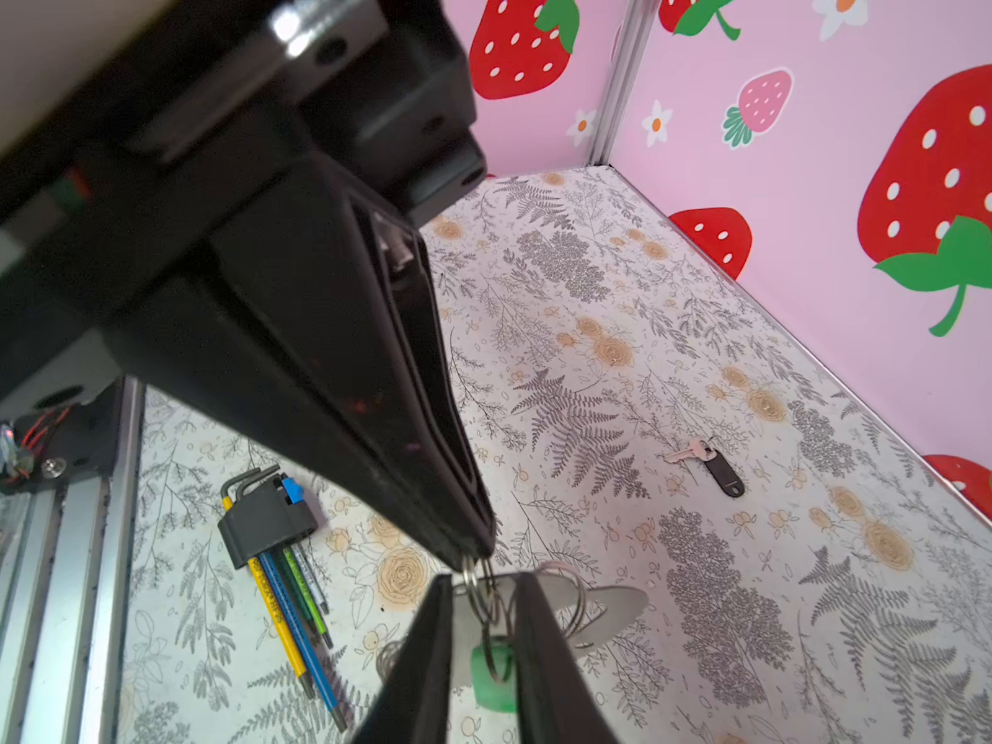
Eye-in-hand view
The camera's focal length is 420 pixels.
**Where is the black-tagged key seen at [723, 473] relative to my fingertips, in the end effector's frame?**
right by 23.4 centimetres; down by 18.1 centimetres; forward by 24.7 centimetres

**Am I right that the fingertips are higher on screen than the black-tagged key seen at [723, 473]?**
no

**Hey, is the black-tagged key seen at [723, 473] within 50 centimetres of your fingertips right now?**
yes

